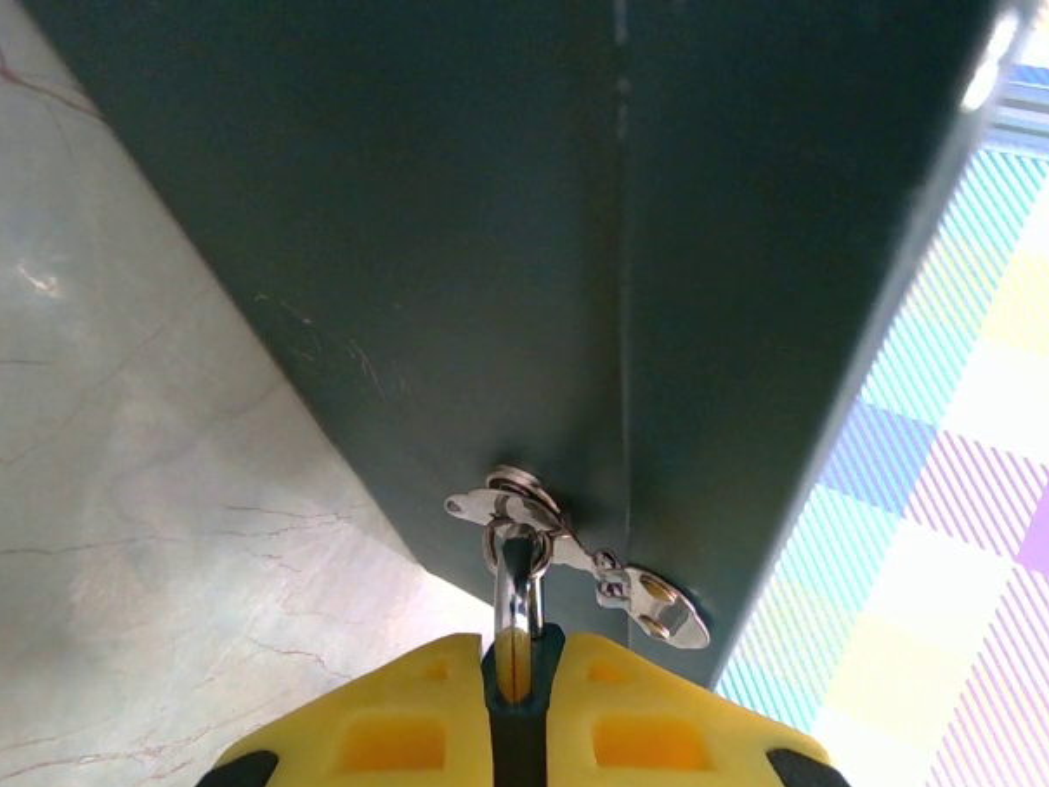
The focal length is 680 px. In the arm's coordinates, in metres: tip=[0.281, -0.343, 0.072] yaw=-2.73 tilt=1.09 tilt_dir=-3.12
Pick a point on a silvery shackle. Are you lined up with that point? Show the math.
Silvery shackle: pixel (517, 598)
Where the gripper would land, going straight down: (241, 524)
Offset right in the picture ≈ 0.007 m
Offset up in the picture ≈ 0.008 m (measured in the arm's xy plane; from this camera angle, the point appears below the landing spot)
Picture right, in the arm's axes = (cos(yaw), sin(yaw)) = (cos(-2.73), sin(-2.73)) = (-0.916, -0.400)
Picture up, in the arm's axes = (-sin(yaw), cos(yaw)) = (0.400, -0.916)
Move = offset right * picture right + offset up * picture up = 0.007 * (-0.916, -0.400) + 0.008 * (0.400, -0.916) = (-0.003, -0.010) m
Target = tip + move = (0.281, -0.343) + (-0.003, -0.010) = (0.278, -0.353) m
Distance to move = sqrt((-0.003)^2 + (-0.010)^2) = 0.010 m
Lined up (within 0.02 m)? 0.010 < 0.02, so yes
